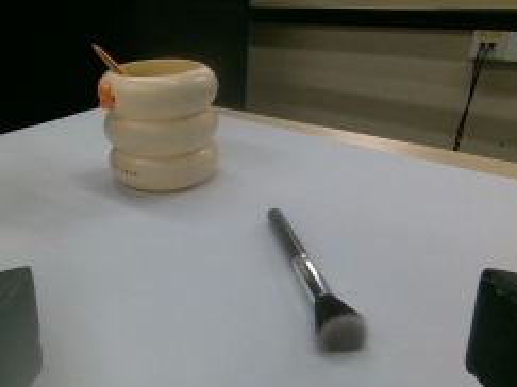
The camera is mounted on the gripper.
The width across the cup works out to 95 mm.
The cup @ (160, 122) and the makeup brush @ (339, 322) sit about 231 mm from each other.
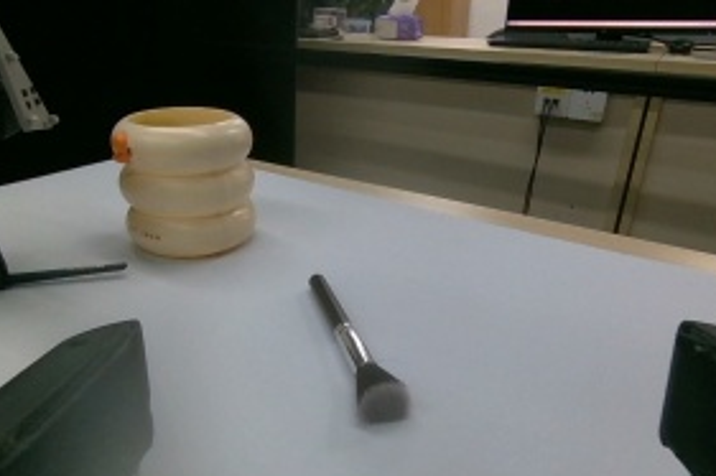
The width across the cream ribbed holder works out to 96 mm.
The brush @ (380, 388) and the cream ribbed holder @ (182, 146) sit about 233 mm from each other.
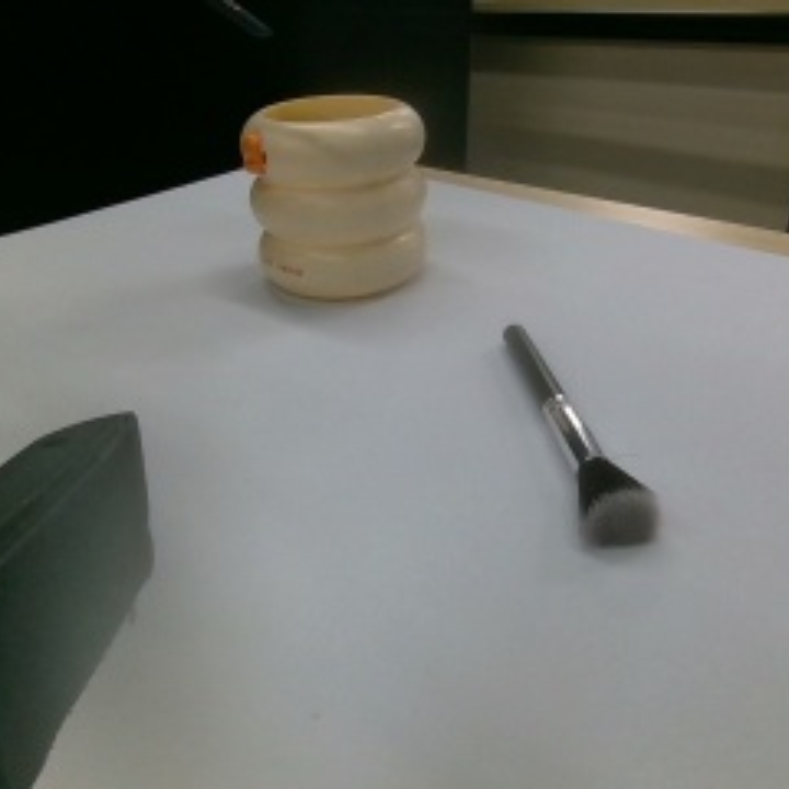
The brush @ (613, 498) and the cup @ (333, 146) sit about 233 mm from each other.
